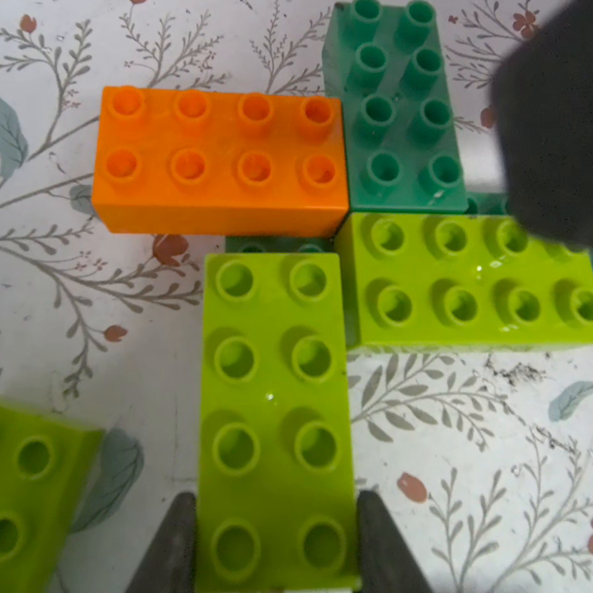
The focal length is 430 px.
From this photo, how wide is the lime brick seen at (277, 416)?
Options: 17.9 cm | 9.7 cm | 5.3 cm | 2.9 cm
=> 2.9 cm
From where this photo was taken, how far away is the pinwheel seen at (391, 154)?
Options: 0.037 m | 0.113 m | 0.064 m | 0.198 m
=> 0.113 m
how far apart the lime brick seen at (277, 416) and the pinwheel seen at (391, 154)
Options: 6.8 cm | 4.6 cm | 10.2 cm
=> 6.8 cm
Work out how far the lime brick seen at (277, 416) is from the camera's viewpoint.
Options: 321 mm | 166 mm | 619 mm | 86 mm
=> 86 mm
